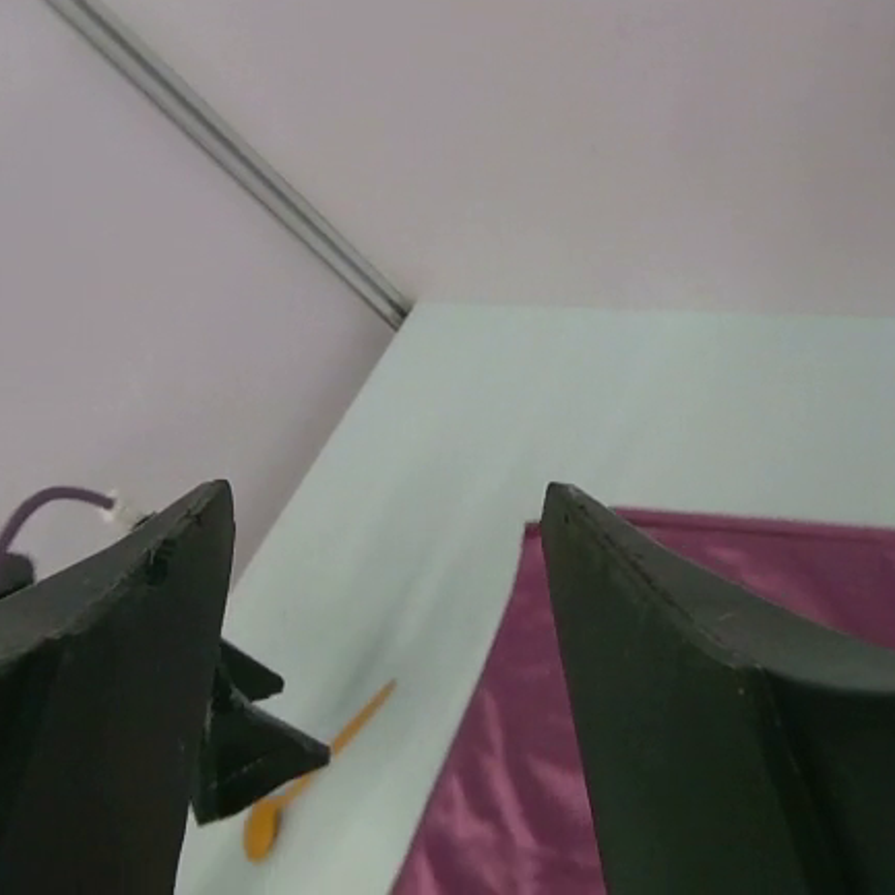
How much further along its pointing direction must the tool tip go to reach the level of the fabric @ 505,823?
A) 1.7 inches
B) 0.8 inches
C) 0.2 inches
D) 0.4 inches
-> B
hmm, the fabric @ 505,823... left of my hand or right?
A) left
B) right
-> B
